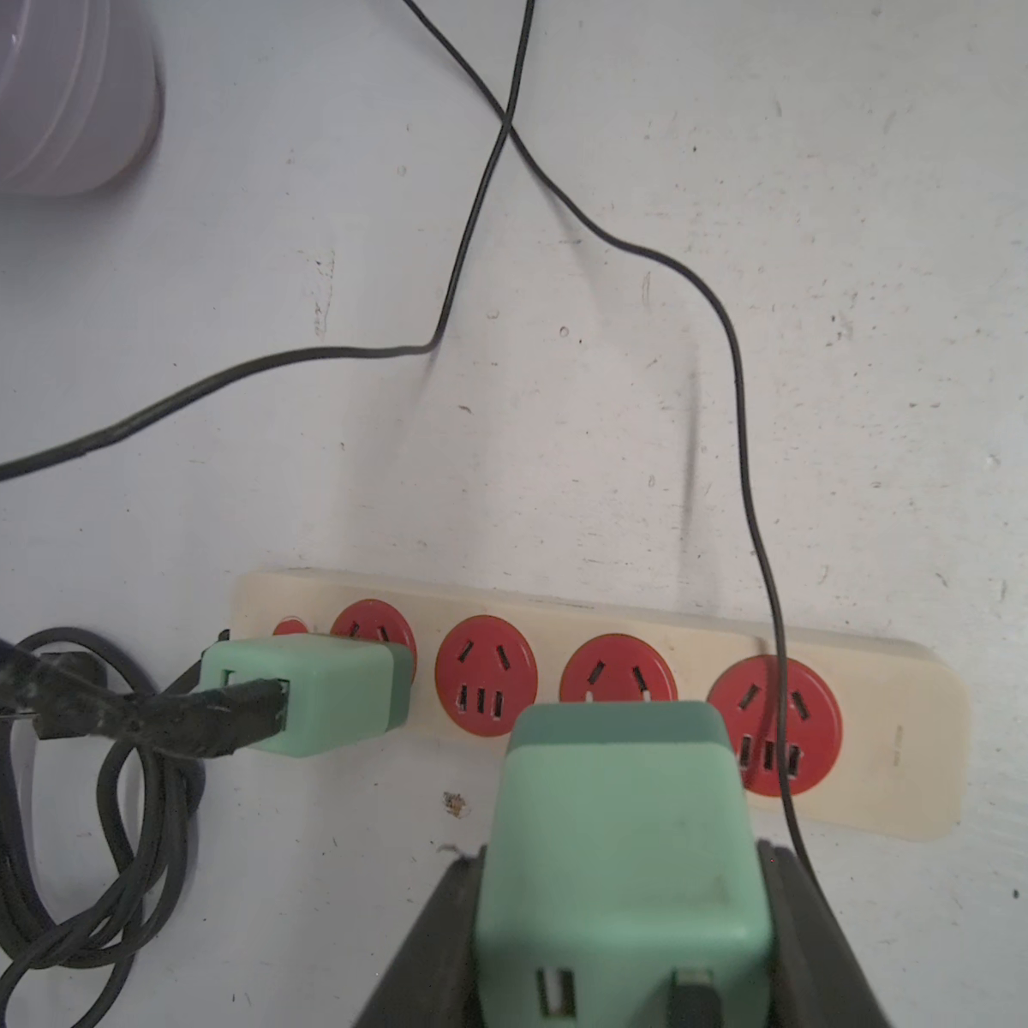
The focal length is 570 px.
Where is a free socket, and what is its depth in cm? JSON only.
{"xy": [486, 675], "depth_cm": 18.6}
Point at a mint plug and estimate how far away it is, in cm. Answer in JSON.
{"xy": [620, 845], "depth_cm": 7.7}
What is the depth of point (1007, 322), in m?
0.163
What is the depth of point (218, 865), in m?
0.268
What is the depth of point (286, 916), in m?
0.255
